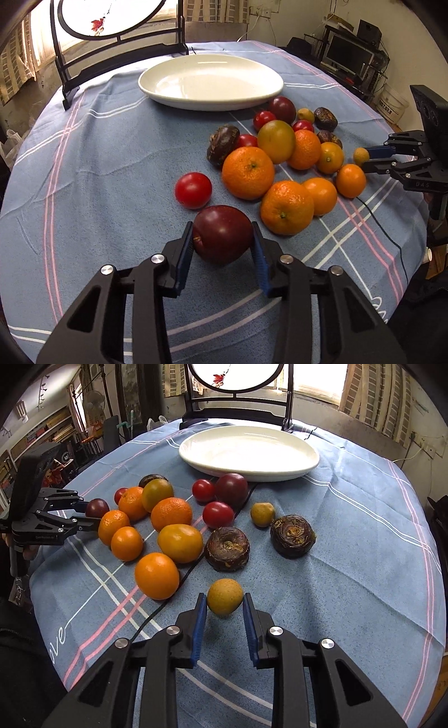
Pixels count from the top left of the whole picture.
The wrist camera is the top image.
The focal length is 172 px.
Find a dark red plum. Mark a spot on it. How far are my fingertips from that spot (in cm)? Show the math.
Where the fingertips would meet: pixel (221, 228), depth ≈ 13.1 cm
Dark red plum: pixel (223, 234), depth ≈ 9.3 cm
Ahead = object depth - fingertip depth = 9.3 - 13.1 = -3.8 cm
Right of the fingertips ≈ 0.1 cm
Down from the fingertips ≈ -0.7 cm
Distance = √(ahead² + right² + down²) = √((-3.8)² + 0.1² + (-0.7)²) = 3.9 cm
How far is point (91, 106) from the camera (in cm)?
22.5
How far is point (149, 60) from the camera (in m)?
0.399
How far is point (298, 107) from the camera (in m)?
0.259
